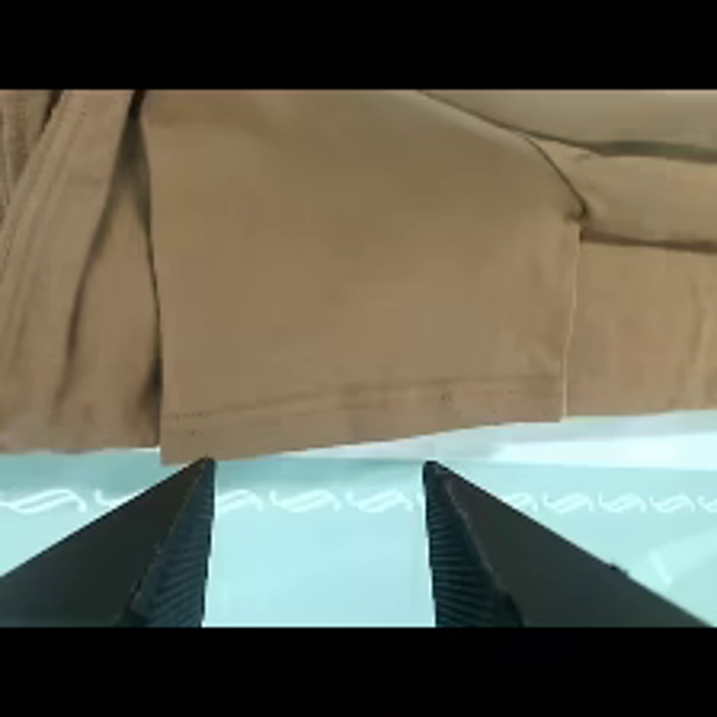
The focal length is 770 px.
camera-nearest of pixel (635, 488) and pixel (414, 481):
Pixel (414, 481).
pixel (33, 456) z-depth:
278 millimeters.
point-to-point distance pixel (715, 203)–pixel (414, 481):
203 millimeters.
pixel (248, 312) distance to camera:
288 millimeters.
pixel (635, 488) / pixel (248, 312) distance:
227 millimeters.
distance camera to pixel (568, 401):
356 millimeters.
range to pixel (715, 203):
376 millimeters.
